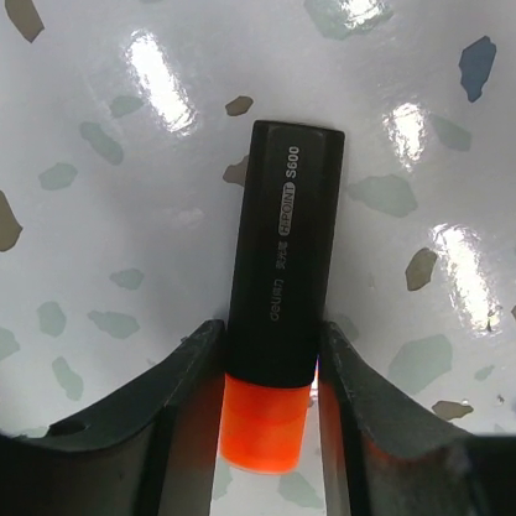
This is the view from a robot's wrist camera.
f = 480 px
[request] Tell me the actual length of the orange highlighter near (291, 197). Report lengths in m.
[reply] 0.101
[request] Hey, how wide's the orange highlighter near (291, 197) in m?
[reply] 0.026
